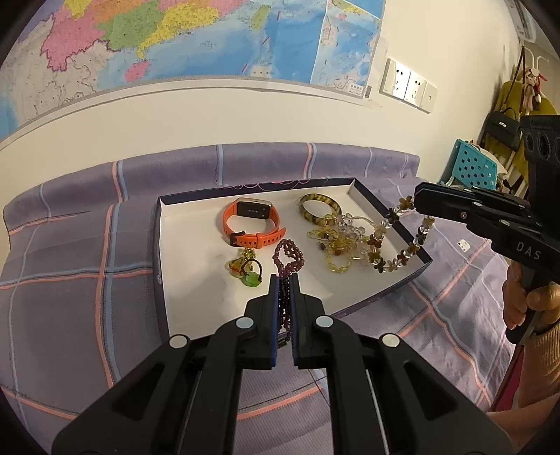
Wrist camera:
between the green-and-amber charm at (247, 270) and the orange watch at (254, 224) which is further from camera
orange watch
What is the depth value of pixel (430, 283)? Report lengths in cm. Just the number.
23.2
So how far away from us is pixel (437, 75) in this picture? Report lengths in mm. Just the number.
371
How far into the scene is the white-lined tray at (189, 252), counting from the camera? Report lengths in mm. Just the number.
210
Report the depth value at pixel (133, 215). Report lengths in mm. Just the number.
225
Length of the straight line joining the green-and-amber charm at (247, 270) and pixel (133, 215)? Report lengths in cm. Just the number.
16.7
